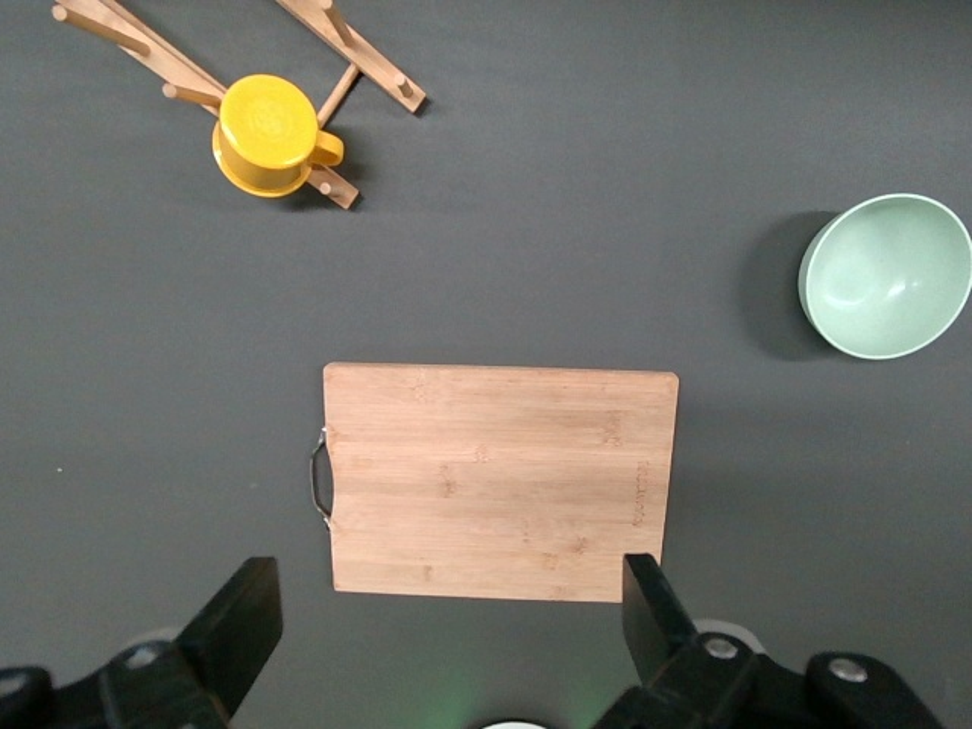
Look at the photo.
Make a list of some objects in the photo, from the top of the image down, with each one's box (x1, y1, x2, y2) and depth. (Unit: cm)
- wooden mug rack: [52, 0, 425, 210]; 45.4 cm
- yellow mug: [213, 74, 343, 197]; 41.4 cm
- mint green bowl: [799, 194, 972, 360]; 51.5 cm
- wooden cutting board: [323, 363, 677, 601]; 56.9 cm

